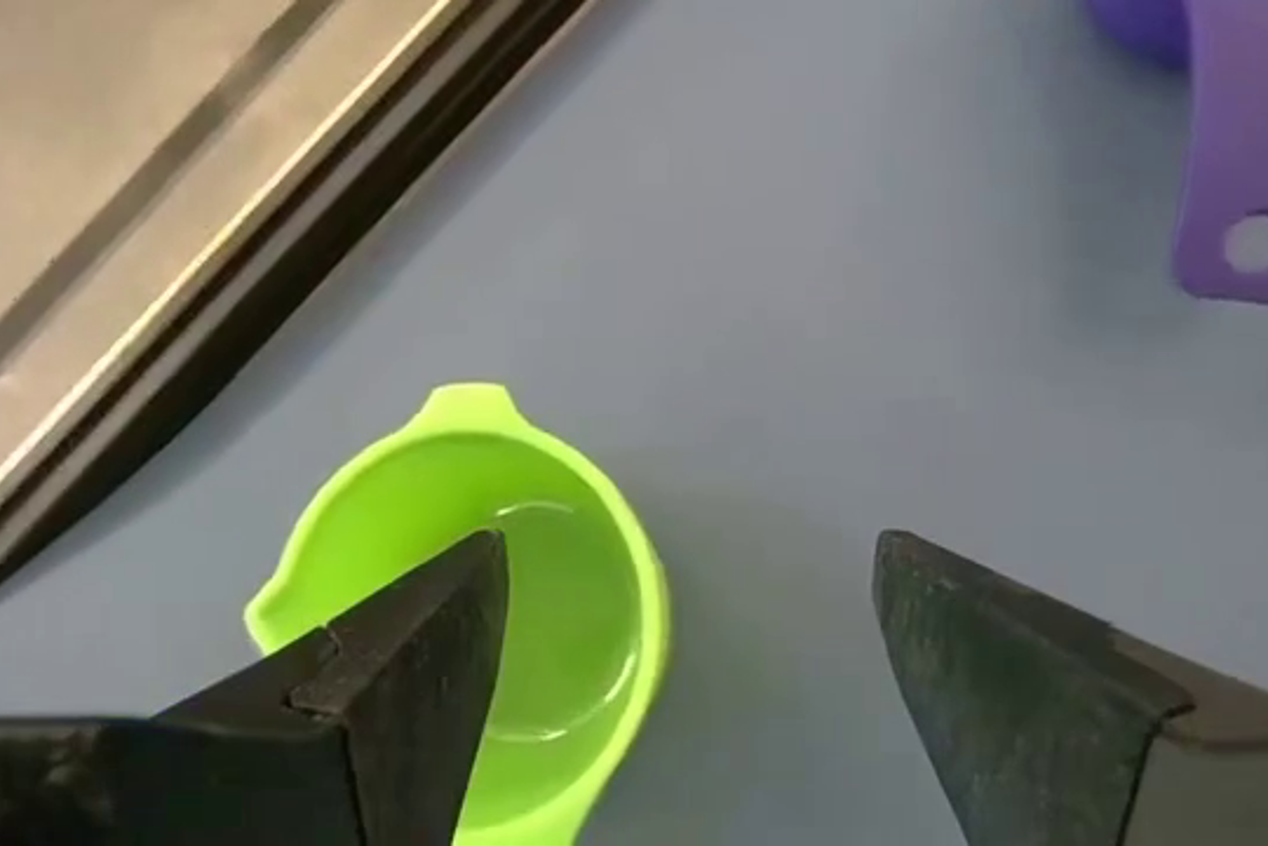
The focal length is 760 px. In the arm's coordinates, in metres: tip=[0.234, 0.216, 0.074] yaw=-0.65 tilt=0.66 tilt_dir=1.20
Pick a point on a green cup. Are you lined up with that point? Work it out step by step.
Green cup: at (468, 471)
Where the gripper would land if it went straight down: (738, 601)
Offset right in the image ≈ -0.060 m
Offset up in the image ≈ 0.030 m
Image right, in the arm's axes = (cos(yaw), sin(yaw)) = (cos(-0.65), sin(-0.65)) = (0.796, -0.605)
Image up, in the arm's axes = (-sin(yaw), cos(yaw)) = (0.605, 0.796)
Move = offset right · image right + offset up · image up = -0.060 · (0.796, -0.605) + 0.030 · (0.605, 0.796) = (-0.030, 0.060) m
Target = tip + move = (0.234, 0.216) + (-0.030, 0.060) = (0.204, 0.276) m
Distance to move = √((-0.030)² + 0.060²) = 0.067 m
Lined up (within 0.02 m)? 0.067 ≥ 0.02, so no
